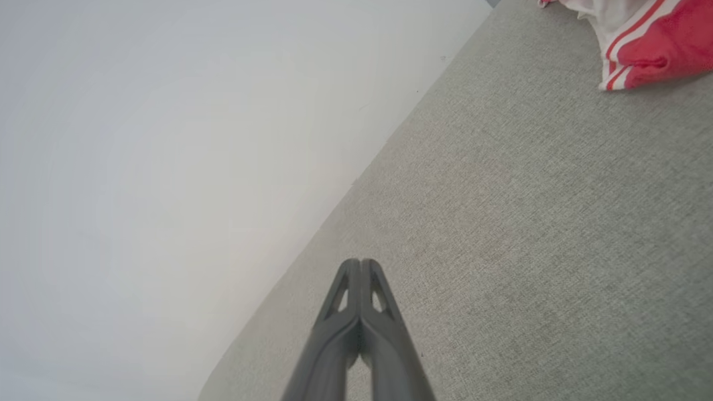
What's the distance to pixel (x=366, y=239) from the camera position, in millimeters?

323 mm

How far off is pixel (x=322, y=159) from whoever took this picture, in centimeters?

62.0 cm

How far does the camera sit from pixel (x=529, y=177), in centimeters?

19.9 cm

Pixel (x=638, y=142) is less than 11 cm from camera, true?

no

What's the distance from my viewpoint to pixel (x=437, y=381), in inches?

7.3 in

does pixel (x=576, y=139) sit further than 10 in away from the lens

no

